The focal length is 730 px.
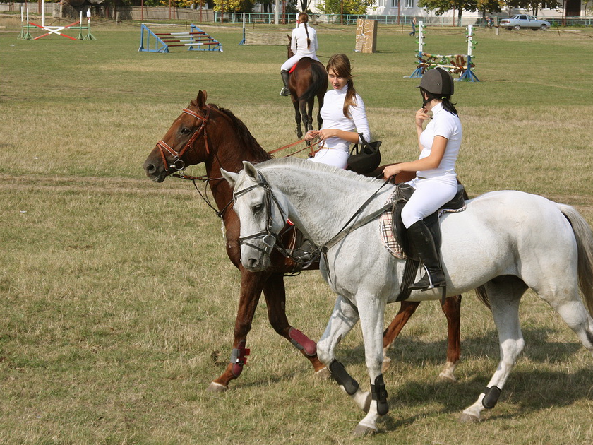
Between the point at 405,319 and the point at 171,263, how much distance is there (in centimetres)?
382

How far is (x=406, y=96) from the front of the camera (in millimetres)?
27547

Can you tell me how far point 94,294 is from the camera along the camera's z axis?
858 cm

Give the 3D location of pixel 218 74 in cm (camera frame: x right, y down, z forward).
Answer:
(-373, -708, 3513)

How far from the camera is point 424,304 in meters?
8.70

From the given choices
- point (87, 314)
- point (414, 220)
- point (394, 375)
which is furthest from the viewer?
point (87, 314)

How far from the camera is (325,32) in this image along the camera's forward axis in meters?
75.5

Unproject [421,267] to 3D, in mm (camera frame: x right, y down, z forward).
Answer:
(963, 344, 5610)

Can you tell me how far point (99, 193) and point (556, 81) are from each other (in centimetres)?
2549

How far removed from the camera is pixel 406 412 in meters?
6.04

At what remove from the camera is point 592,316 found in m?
6.08

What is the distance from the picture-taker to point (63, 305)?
827 centimetres

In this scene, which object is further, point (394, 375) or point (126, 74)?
point (126, 74)

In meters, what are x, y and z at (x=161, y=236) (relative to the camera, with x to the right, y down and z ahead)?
(-2.02, 0.21, 10.99)

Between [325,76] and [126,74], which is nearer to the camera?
[325,76]

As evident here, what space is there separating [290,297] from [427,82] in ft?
12.6

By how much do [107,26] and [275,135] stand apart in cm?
6570

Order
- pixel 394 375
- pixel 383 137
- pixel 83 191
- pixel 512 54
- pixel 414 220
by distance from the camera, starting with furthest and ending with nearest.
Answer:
1. pixel 512 54
2. pixel 383 137
3. pixel 83 191
4. pixel 394 375
5. pixel 414 220

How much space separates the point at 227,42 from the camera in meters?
59.9

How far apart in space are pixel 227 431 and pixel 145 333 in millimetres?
2209

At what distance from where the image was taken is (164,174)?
7.07 meters

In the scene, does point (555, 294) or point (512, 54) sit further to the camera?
point (512, 54)

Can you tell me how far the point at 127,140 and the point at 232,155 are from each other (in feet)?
37.9
